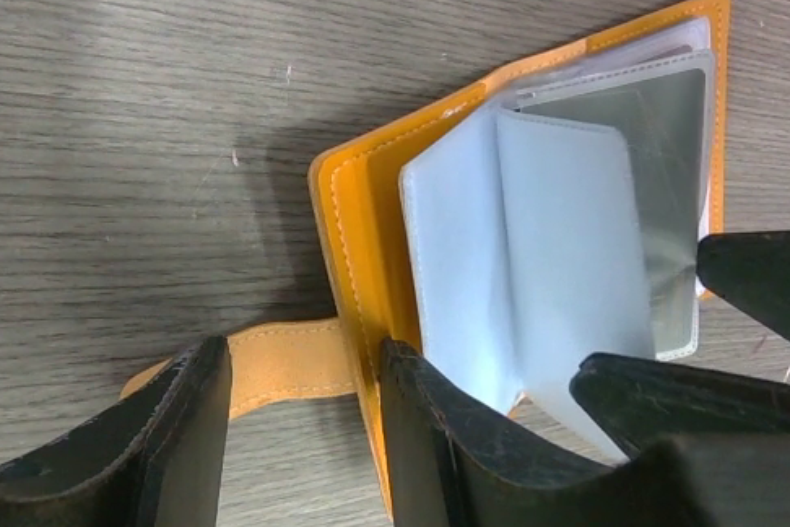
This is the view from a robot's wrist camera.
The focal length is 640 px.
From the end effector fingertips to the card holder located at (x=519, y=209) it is 6.6 centimetres.
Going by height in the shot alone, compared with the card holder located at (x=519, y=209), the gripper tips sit lower.
